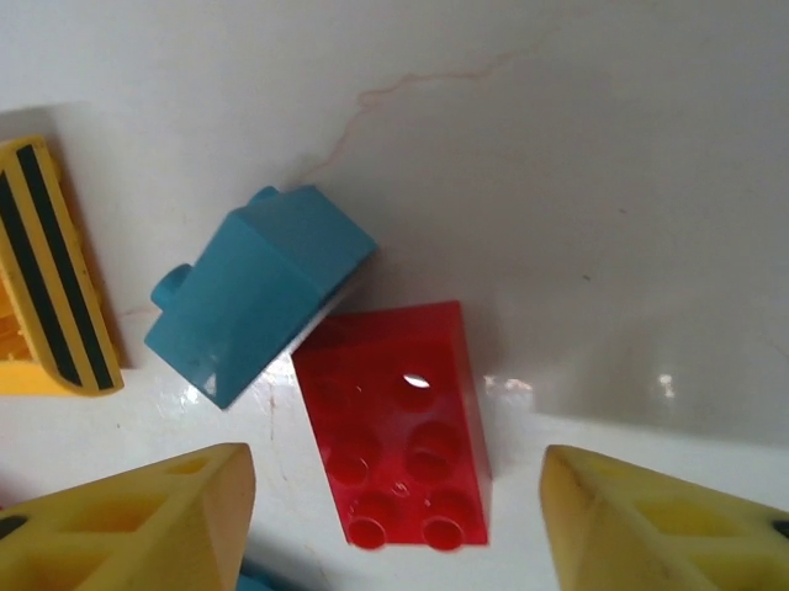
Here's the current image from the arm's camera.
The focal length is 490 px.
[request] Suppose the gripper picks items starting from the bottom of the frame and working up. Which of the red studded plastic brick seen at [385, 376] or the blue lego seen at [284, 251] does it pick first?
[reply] the red studded plastic brick
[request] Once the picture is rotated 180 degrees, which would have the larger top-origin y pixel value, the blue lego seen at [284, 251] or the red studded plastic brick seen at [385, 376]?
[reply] the blue lego
